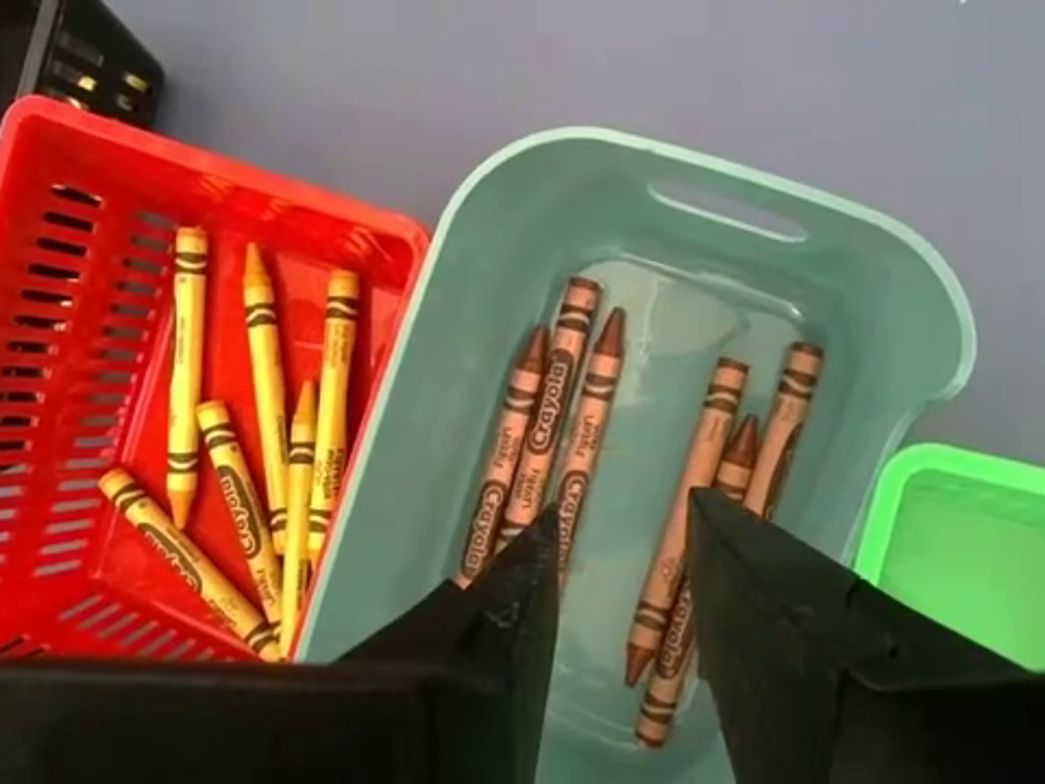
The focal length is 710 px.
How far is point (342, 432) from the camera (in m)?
0.200
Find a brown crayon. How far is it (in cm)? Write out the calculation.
Pixel: (730, 377)
Opposite edges: (630, 685), (734, 359)
Size in pixels = √((734 − 630)² + (685 − 359)²) = 342 px
Physical size ≈ 9.1 cm
Depth = focal length × physical size ÷ size in pixels = 710 × 9.1 ÷ 342 = 18.9 cm
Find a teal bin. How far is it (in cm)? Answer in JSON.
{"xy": [743, 262], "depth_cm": 17.3}
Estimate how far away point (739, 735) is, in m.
0.082
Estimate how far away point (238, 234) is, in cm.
20.7
